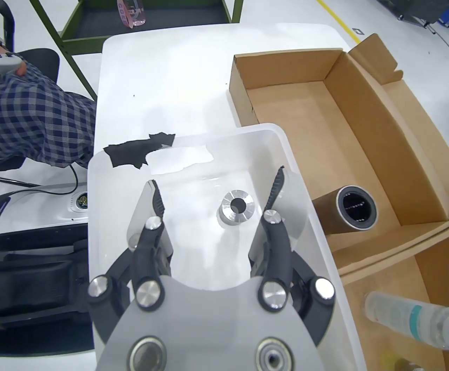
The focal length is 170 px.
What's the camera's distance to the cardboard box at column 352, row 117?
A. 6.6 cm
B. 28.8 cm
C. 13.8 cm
B
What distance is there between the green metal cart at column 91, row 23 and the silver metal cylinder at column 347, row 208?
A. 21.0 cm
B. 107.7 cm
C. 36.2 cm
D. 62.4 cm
B
